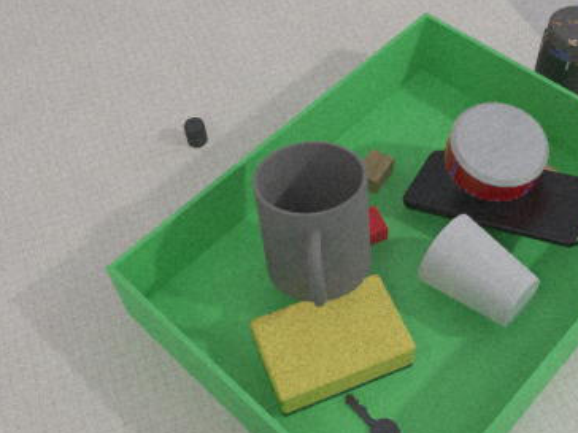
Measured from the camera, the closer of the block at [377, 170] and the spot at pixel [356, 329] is the spot at pixel [356, 329].
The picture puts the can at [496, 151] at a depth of 25.7 inches.
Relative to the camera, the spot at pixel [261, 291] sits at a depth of 26.9 inches.
